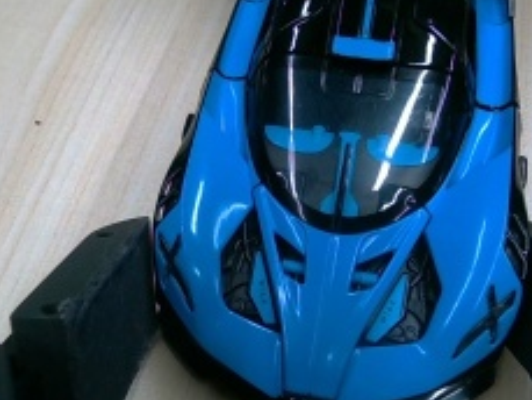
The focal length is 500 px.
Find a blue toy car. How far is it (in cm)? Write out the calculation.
Location: (340, 219)
Edges: (163, 186), (521, 186)
Span in pixels = 521 - 163 = 358 px
Real span ≈ 6.0 cm
Depth = focal length * real span / span in pixels = 500 * 6.0 / 358 = 8.4 cm
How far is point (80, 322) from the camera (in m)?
0.061
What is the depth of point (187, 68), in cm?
13.6
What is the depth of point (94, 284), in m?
0.067
